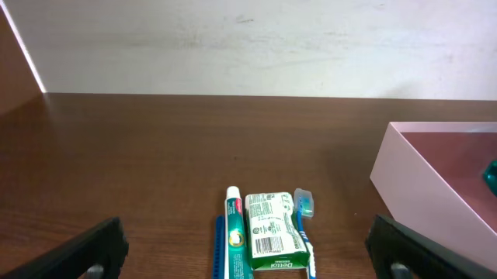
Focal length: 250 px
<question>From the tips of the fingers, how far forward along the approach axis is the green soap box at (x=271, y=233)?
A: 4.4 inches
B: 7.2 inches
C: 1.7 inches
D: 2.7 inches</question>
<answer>A</answer>
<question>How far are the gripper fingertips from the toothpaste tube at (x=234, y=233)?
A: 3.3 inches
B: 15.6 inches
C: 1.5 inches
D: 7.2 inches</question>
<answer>D</answer>
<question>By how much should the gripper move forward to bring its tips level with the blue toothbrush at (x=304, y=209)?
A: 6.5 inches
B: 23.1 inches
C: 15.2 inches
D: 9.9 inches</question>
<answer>A</answer>
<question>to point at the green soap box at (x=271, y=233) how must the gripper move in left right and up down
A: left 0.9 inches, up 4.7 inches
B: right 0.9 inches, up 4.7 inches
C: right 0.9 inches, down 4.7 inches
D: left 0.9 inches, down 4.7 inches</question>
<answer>C</answer>
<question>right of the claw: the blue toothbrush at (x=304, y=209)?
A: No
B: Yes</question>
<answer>B</answer>
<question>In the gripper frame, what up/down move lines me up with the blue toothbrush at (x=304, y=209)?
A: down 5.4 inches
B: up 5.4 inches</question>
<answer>A</answer>
